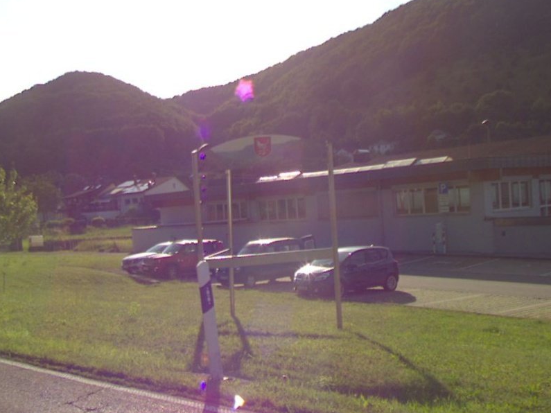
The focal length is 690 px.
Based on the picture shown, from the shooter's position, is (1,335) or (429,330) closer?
(1,335)

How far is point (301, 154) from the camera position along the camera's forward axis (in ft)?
43.6

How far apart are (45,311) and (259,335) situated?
5489mm

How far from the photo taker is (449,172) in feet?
123

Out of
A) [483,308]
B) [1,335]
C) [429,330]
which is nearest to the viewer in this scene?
[1,335]

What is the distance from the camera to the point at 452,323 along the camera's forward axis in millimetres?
15882

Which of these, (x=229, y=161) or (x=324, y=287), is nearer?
(x=229, y=161)

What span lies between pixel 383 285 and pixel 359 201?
18126mm

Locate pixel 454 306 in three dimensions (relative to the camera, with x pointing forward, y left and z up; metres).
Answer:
(21.16, -5.21, -2.89)

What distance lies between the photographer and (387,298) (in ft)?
78.0

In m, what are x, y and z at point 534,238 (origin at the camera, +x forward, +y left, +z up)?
(35.27, -12.44, -1.50)

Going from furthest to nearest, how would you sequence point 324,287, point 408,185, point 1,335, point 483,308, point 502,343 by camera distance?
point 408,185 > point 324,287 > point 483,308 > point 502,343 > point 1,335

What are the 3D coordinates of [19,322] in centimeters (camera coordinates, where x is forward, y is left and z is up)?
(1236, 475, -209)

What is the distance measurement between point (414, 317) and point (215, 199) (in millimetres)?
36416

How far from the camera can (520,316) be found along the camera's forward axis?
62.9ft

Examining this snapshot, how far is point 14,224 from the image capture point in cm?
2094

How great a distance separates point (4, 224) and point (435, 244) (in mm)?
24428

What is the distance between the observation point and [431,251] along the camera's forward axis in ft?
128

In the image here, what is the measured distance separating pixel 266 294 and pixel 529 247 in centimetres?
1642

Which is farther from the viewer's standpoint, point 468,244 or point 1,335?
point 468,244

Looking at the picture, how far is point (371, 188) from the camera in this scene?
41.9m

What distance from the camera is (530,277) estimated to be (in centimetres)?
2909

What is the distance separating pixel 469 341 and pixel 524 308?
899cm
